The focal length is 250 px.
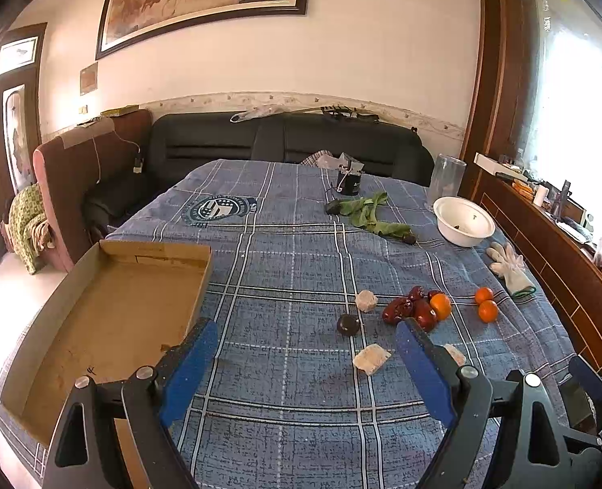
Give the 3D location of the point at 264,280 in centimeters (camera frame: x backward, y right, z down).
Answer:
(-33.0, -4.9, 4.9)

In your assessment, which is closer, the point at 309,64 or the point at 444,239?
the point at 444,239

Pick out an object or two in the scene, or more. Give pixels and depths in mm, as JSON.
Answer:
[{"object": "dark fruit", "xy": [348, 325], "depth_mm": 261}, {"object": "shallow cardboard box", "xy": [106, 303], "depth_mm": 246}, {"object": "dates", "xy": [410, 309], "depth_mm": 281}, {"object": "dark sofa", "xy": [288, 145], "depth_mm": 1331}]

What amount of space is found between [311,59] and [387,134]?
0.693m

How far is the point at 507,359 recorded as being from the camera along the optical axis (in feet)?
0.729

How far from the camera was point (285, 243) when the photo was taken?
401 millimetres

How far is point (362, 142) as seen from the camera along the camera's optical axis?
130.6 cm

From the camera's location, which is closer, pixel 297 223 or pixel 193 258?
pixel 193 258

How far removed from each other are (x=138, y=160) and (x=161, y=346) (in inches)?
63.95

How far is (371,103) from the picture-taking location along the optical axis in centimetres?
137.0

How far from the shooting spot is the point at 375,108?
1.376 meters

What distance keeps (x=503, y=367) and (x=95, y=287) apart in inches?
22.54

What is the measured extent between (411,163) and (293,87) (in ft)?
2.894

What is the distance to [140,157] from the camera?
1363mm

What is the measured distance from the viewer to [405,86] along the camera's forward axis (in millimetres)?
1269

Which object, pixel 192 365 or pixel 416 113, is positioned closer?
pixel 192 365

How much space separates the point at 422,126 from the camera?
4.515 ft

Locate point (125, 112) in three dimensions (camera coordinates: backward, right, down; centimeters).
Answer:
(-121.4, -121.2, -91.4)
